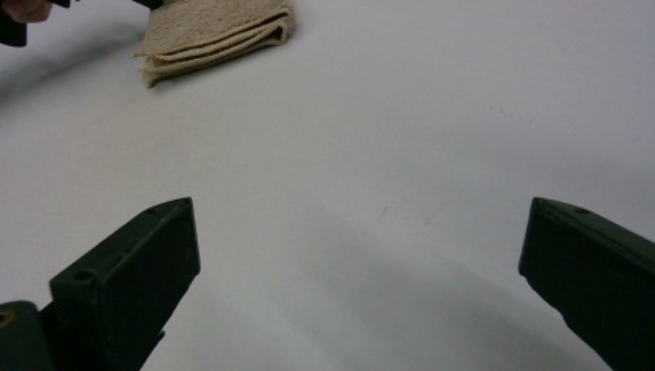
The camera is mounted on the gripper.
Which has the larger distance to the camera, the towel at pixel (217, 25) or the point at (111, 36)?
A. the point at (111, 36)
B. the towel at pixel (217, 25)
=> A. the point at (111, 36)
Guess how far the point at (549, 207) is from the lens.
A. 44 mm
B. 81 mm
=> B. 81 mm
How far is the point at (380, 56) located from the towel at pixel (217, 25)?
A. 82 mm
B. 141 mm
C. 242 mm
=> B. 141 mm
Depth to the point at (170, 48), please.
A. 259 mm
B. 145 mm
=> A. 259 mm
